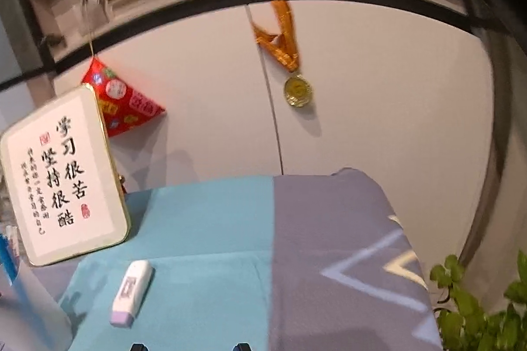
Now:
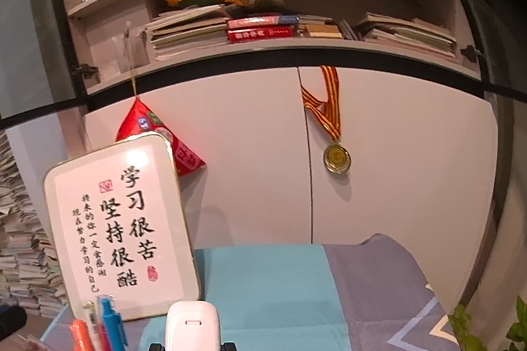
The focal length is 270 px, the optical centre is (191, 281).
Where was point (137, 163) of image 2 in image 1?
[69, 114]
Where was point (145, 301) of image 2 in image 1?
[82, 237]
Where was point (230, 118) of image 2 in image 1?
[183, 63]
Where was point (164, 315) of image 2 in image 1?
[100, 250]
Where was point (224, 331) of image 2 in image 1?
[143, 260]
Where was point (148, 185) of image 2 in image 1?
[78, 131]
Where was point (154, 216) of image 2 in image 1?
[83, 159]
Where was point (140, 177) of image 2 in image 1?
[71, 126]
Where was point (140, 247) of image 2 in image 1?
[74, 188]
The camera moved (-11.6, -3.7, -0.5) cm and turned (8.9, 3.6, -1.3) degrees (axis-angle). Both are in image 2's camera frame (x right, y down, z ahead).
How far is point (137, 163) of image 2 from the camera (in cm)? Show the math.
Same point in image 1: (69, 114)
Lens distortion: too large to triangulate
Estimated depth ~ 32.2 cm
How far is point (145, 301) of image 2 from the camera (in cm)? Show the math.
Same point in image 1: (82, 237)
Lens distortion: too large to triangulate
Estimated depth ~ 35.8 cm
